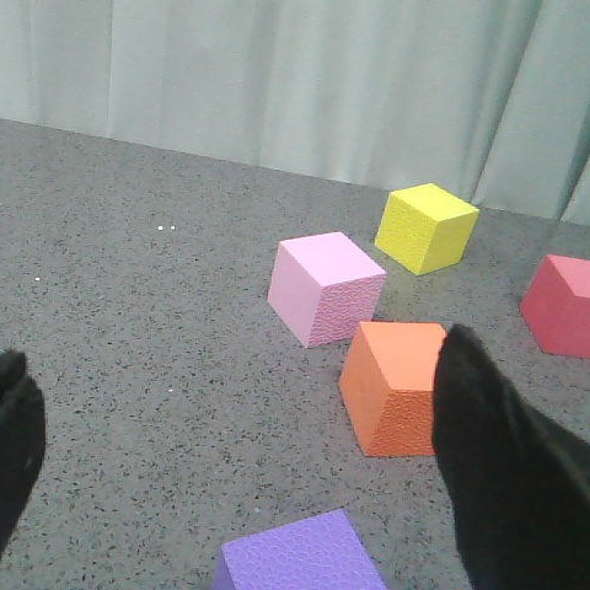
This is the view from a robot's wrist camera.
Which direction, right or left, would the bumpy top block seen at (428,224) need to go to end up on the other side of the purple pebbled cube seen at (310,553) as seen by the camera?

Left

If a photographer sorted just the purple pebbled cube seen at (310,553) and the large red cube seen at (580,307) into near and far layers, would the large red cube seen at (580,307) go in the foreground or the background?

The background

Someone ordered these by distance from the lens, farthest first: the bumpy top block seen at (428,224), then the smoother block seen at (387,377). Is that correct or wrong?

Correct

If the picture were mirrored horizontally, on which side of the large red cube seen at (580,307) would the smoother block seen at (387,377) show up, left or right?

Right

To reach the large red cube seen at (580,307) from the image centre, should the gripper move towards or away from the image's left edge?

Away from

If this were one lens of a stereo pair, which would show the smaller disparity between left and right images: the purple pebbled cube seen at (310,553) or the large red cube seen at (580,307)?

The large red cube

